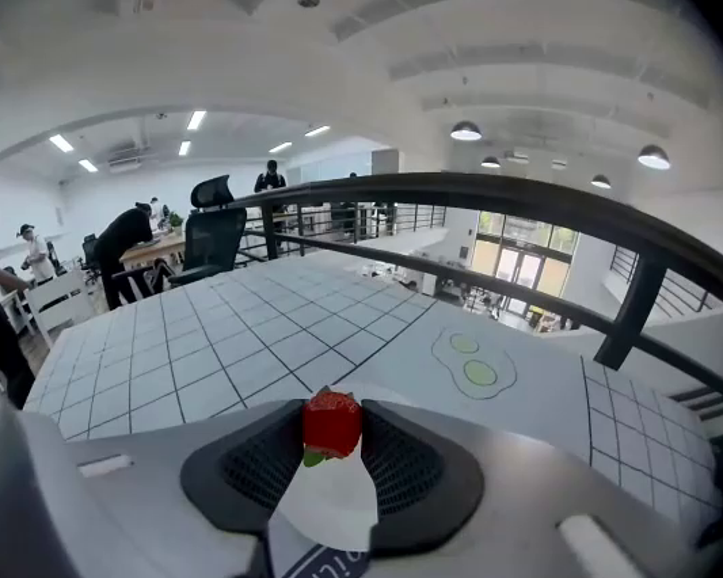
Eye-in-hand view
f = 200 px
how far away is the strawberry at (333, 425) from the camera in this shot
Give it in millimeters. Number only.
Answer: 86
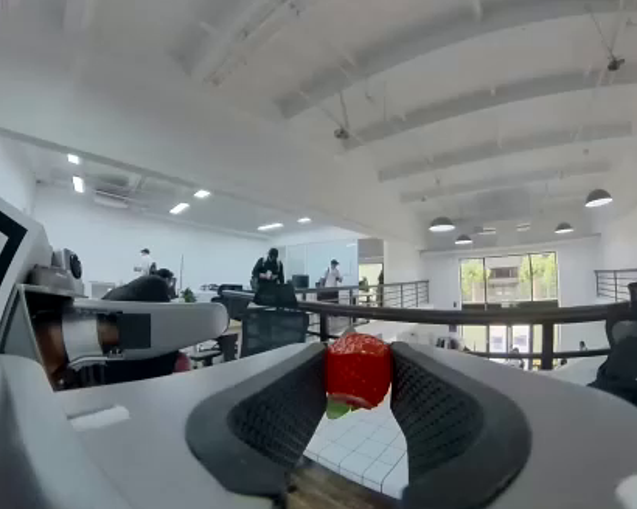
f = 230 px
how far away is the black railing at (515, 314) from the camera in this shot
Give it in millimeters. Number only.
Answer: 888
